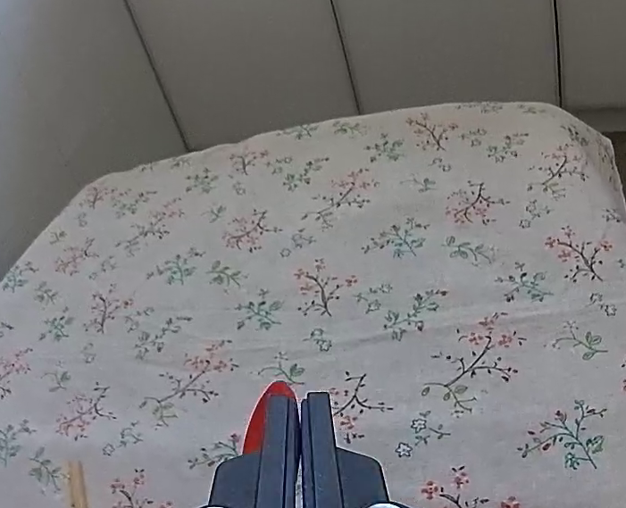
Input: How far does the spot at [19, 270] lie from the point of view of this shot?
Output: 54.3 cm
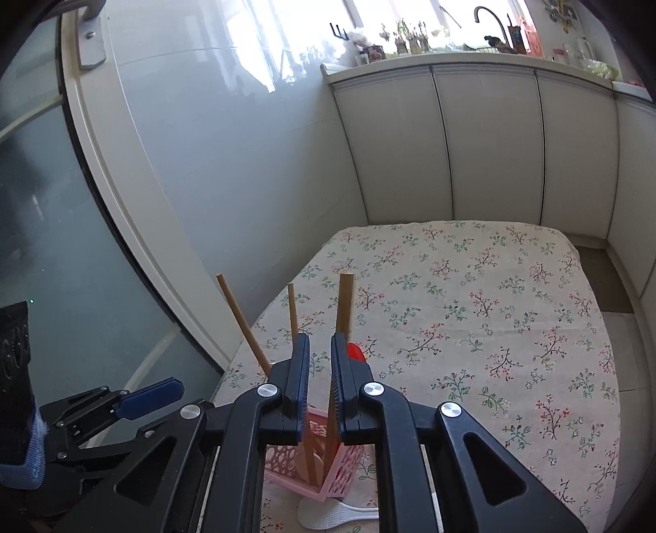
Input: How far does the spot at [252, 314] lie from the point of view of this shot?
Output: 60.6 cm
